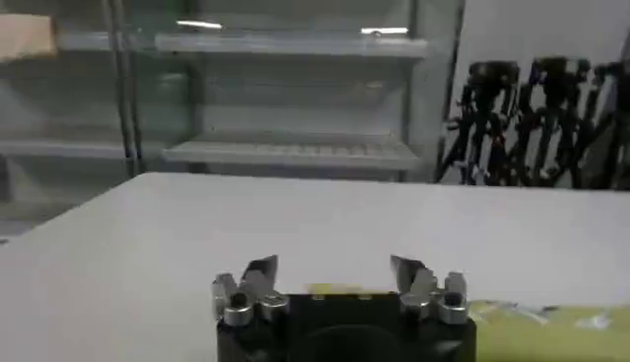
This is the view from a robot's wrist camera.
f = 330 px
> Estimate the distance from the camera to the surface at (191, 19). Use a full sentence.
The range from the camera to the surface at (191, 19) is 53 in.
> If I'm looking through this camera, how far away is the surface at (153, 21)? Use a full sentence.
The z-distance from the camera to the surface at (153, 21) is 42 in.
> How far is the surface at (486, 142) from where the picture was taken? Use a full sentence.
The distance from the camera to the surface at (486, 142) is 46 in.
> Is the surface at (205, 41) more distant from the camera than 90 in? (yes/no)
no
> How far does the surface at (355, 97) lie from the point of view of this shot? Use a full sentence.
The surface at (355, 97) is at a depth of 56 in.
> i need the depth for the surface at (146, 331)
Use a full sentence.
The surface at (146, 331) lies at roughly 11 in from the camera.
> What depth would a depth sensor at the camera report for the surface at (181, 143)? Use a full sentence.
The picture puts the surface at (181, 143) at a depth of 52 in.
